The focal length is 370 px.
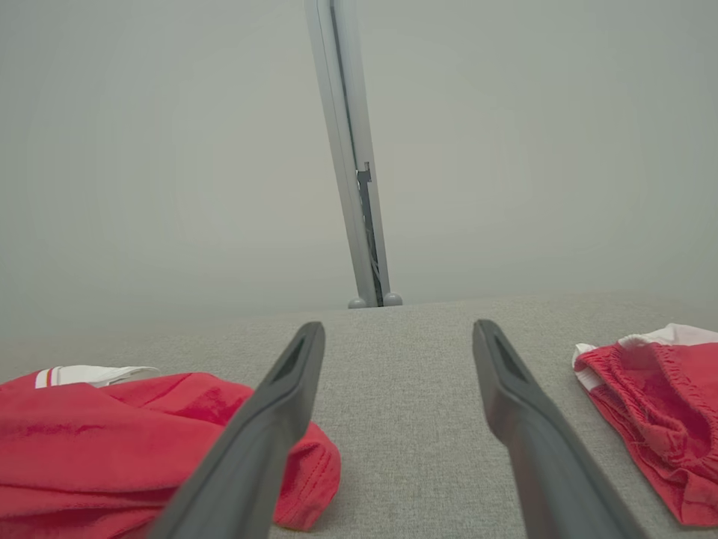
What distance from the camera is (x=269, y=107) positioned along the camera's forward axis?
65.1cm

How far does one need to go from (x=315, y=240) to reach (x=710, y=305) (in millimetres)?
806

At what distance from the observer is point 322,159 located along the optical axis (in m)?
0.67

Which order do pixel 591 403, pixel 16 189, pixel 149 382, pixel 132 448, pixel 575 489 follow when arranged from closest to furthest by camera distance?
1. pixel 575 489
2. pixel 132 448
3. pixel 591 403
4. pixel 149 382
5. pixel 16 189

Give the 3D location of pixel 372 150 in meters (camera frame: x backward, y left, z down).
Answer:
(-0.662, -0.023, -0.207)

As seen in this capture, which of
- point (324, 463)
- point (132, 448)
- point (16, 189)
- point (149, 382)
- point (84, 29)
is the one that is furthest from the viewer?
point (16, 189)

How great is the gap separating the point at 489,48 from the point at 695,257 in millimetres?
541

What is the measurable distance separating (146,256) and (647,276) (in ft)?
3.29

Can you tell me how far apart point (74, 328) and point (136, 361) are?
0.63 metres

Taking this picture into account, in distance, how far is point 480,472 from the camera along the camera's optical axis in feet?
0.70

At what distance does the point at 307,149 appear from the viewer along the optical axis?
2.196 ft

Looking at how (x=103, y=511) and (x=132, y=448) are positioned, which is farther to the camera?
(x=132, y=448)

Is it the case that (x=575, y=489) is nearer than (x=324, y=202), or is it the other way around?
(x=575, y=489)

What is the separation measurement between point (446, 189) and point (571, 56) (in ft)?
0.90

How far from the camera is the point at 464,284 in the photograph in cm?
73.3

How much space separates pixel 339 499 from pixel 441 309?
260 mm

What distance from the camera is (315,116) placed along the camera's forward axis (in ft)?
2.12

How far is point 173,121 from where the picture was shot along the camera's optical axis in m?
0.68

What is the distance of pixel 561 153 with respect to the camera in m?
0.61

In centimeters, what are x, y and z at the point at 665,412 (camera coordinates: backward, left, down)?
(-19.8, -18.5, 8.6)

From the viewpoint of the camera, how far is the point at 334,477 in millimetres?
192

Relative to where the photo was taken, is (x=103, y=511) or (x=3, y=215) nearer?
(x=103, y=511)

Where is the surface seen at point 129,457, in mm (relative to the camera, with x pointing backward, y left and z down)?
(-220, 137, 111)
